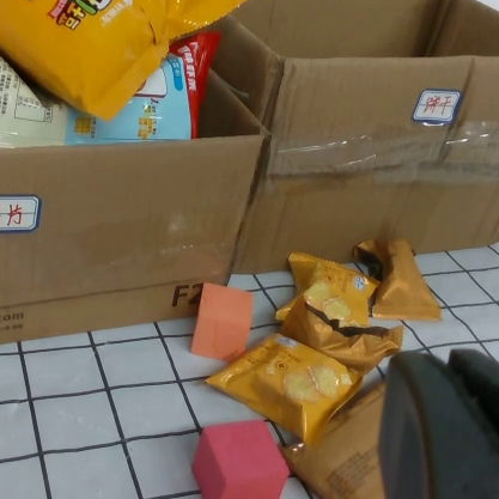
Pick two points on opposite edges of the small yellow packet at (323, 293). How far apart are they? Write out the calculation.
Physical span ~ 5.3 cm
Edge pixels: (297, 288), (367, 303)
Span in the image = sqrt((367 - 297)**2 + (303 - 288)**2) = 72 px
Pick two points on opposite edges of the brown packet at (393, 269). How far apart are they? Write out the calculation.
Physical span ~ 6.5 cm
Edge pixels: (385, 242), (408, 319)
Span in the image = sqrt((408 - 385)**2 + (319 - 242)**2) = 80 px
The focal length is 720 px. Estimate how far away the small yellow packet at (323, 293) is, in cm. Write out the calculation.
Distance from the camera = focal length * physical span / span in the image = 720 * 5.3 / 72 = 53.0 cm
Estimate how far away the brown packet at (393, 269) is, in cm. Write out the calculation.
Distance from the camera = focal length * physical span / span in the image = 720 * 6.5 / 80 = 58.5 cm
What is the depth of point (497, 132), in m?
0.575
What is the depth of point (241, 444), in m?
0.401
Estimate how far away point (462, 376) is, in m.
0.100
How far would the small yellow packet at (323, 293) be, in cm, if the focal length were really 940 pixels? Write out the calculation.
Distance from the camera = focal length * physical span / span in the image = 940 * 5.3 / 72 = 69.2 cm
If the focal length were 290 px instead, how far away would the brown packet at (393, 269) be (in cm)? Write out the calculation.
Distance from the camera = focal length * physical span / span in the image = 290 * 6.5 / 80 = 23.6 cm
